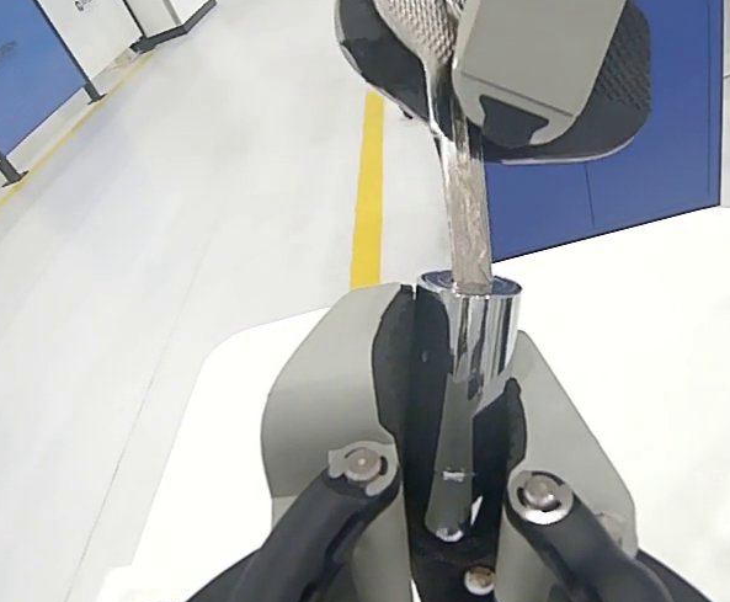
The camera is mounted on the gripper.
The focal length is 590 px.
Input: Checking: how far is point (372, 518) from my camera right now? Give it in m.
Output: ~0.083 metres
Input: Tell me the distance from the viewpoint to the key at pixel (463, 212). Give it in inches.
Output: ~4.0 inches
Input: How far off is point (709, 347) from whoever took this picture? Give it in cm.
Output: ~43.1 centimetres
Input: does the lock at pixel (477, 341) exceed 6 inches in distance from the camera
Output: no
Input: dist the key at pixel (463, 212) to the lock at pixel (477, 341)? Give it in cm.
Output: ~2.3 centimetres
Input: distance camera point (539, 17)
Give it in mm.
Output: ~84 millimetres
